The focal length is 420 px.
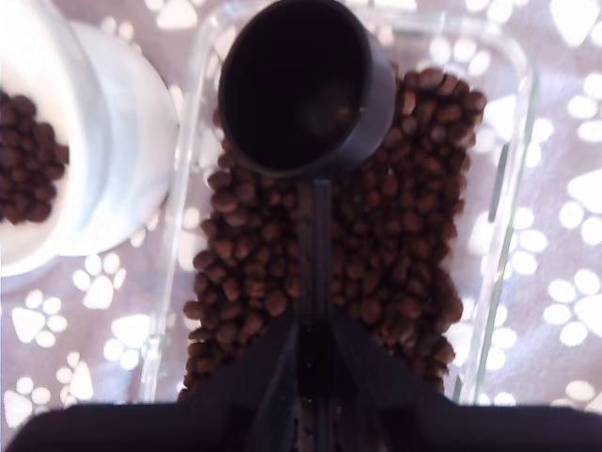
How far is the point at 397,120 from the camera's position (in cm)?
17.4

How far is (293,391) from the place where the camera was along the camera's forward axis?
11.5 centimetres

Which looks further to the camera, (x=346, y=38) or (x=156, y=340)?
(x=156, y=340)

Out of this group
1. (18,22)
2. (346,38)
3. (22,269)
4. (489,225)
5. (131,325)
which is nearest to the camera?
(346,38)

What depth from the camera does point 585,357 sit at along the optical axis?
19.1 centimetres

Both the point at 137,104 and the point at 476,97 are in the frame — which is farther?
the point at 137,104

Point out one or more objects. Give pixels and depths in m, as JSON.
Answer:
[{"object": "spoon", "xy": [306, 89], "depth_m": 0.135}, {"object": "cat food", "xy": [395, 235], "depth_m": 0.177}]

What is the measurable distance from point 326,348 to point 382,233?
0.075 m

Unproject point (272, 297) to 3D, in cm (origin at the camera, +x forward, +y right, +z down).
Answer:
(17.0, -1.4, 2.8)

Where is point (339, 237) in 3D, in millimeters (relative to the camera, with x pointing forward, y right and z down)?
(180, 13, 4)

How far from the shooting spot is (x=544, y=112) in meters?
0.190

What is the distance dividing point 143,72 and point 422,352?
0.184 m

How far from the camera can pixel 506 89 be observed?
0.192 m

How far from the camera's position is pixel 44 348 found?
238 mm

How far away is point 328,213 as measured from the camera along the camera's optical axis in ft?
0.386

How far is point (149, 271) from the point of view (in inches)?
8.81

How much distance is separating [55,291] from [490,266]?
22.7 centimetres

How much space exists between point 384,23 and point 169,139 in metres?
0.118
